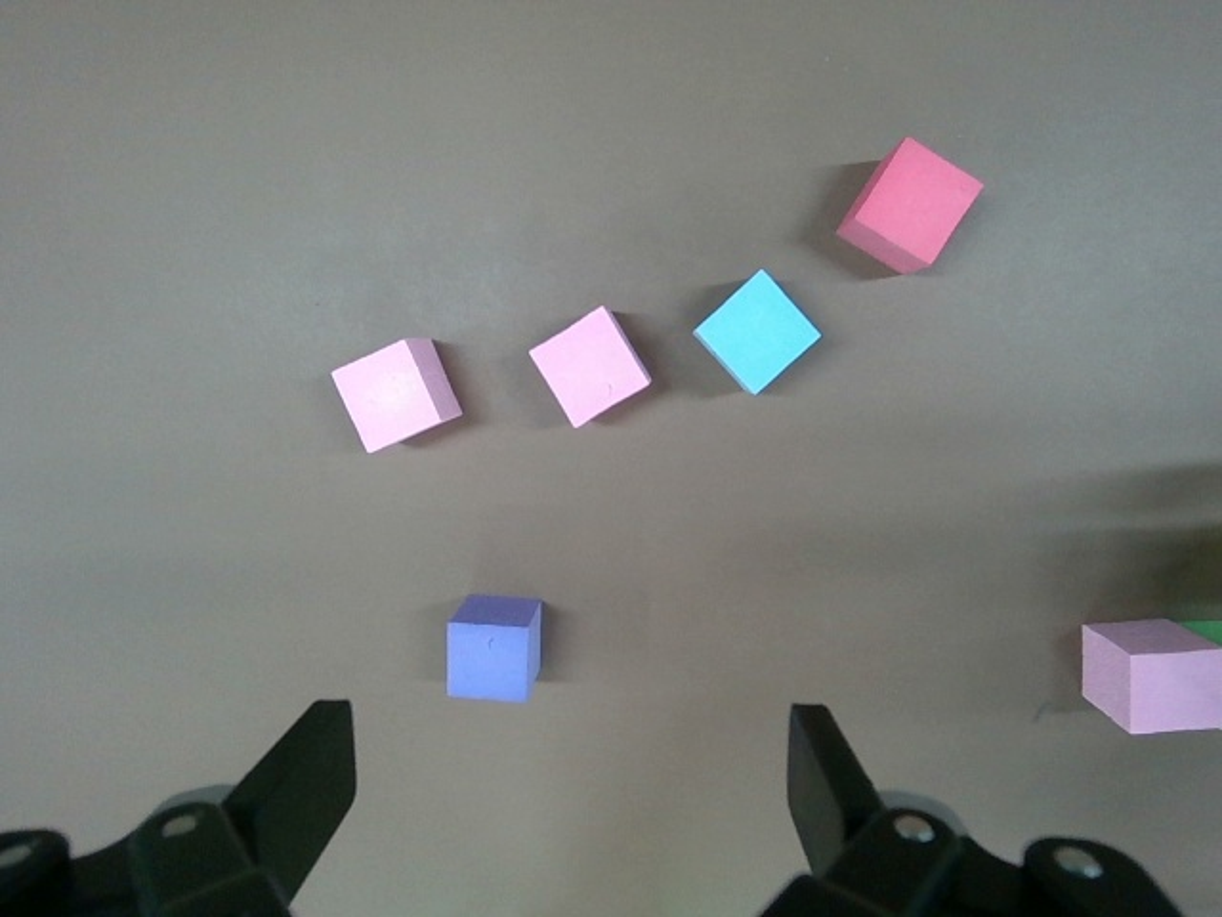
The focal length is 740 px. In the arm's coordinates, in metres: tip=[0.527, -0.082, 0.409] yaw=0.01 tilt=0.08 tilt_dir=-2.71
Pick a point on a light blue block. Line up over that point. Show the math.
Light blue block: pixel (757, 333)
Where the gripper would land: (641, 482)
Error right in the image ≈ 0.081 m
Error up in the image ≈ 0.109 m
Image right, in the arm's axes = (cos(yaw), sin(yaw)) = (cos(0.01), sin(0.01)) = (1.000, 0.010)
Image up, in the arm's axes = (-sin(yaw), cos(yaw)) = (-0.010, 1.000)
Move = error right × image right + error up × image up = 0.081 × (1.000, 0.010) + 0.109 × (-0.010, 1.000) = (0.080, 0.110) m
Goal = tip + move = (0.527, -0.082) + (0.080, 0.110) = (0.607, 0.028) m
Length of the move = √(0.080² + 0.110²) = 0.136 m
Lined up before moving (within 0.02 m)? 0.136 ≥ 0.02, so no
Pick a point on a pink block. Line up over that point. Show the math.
Pink block: pixel (919, 195)
Where the gripper would land: (641, 482)
Error right in the image ≈ 0.186 m
Error up in the image ≈ 0.194 m
Image right, in the arm's axes = (cos(yaw), sin(yaw)) = (cos(0.01), sin(0.01)) = (1.000, 0.010)
Image up, in the arm's axes = (-sin(yaw), cos(yaw)) = (-0.010, 1.000)
Move = error right × image right + error up × image up = 0.186 × (1.000, 0.010) + 0.194 × (-0.010, 1.000) = (0.184, 0.196) m
Goal = tip + move = (0.527, -0.082) + (0.184, 0.196) = (0.711, 0.114) m
Length of the move = √(0.184² + 0.196²) = 0.269 m
Lined up before moving (within 0.02 m)? 0.269 ≥ 0.02, so no
